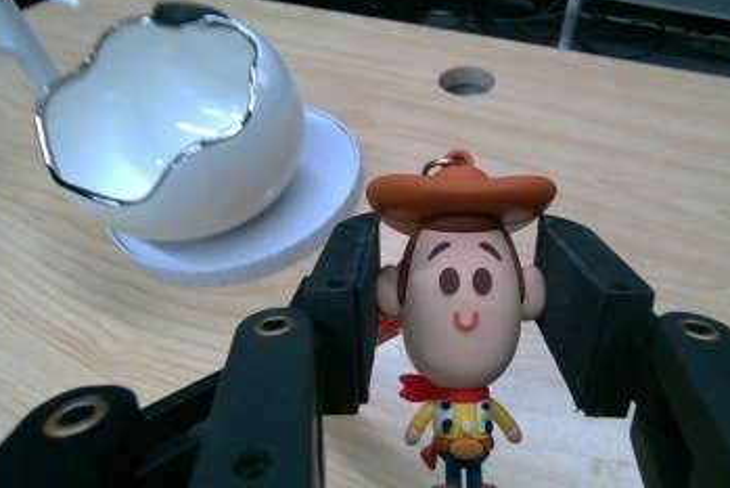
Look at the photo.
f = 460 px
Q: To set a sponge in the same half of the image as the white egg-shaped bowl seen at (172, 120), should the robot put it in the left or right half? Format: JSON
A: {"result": "left"}
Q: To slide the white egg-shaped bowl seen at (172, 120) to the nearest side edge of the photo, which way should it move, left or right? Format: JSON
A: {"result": "left"}
